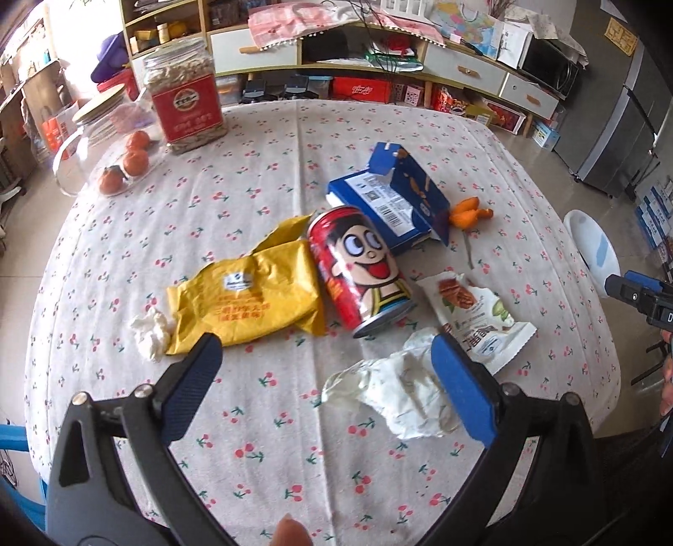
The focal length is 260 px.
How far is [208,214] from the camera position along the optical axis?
236mm

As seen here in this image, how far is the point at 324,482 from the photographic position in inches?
4.92

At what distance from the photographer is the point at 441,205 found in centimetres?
24.2

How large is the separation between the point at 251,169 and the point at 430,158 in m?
0.23

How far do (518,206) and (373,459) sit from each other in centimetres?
34.5

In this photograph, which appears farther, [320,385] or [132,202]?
[132,202]

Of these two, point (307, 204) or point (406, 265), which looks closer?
point (406, 265)

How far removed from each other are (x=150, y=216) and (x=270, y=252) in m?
0.16

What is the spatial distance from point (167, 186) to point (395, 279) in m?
0.27

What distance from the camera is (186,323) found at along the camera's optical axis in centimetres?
16.4

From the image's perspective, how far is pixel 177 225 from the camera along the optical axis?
0.23 meters

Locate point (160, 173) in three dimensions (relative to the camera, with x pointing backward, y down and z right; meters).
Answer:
(-0.271, -0.118, -0.213)

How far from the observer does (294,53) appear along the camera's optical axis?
0.80m

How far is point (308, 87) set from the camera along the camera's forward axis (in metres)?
0.97

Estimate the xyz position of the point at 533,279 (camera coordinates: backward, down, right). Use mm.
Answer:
(-218, 18, 231)

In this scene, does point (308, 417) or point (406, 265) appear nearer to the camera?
point (308, 417)

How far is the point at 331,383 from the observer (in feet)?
0.50
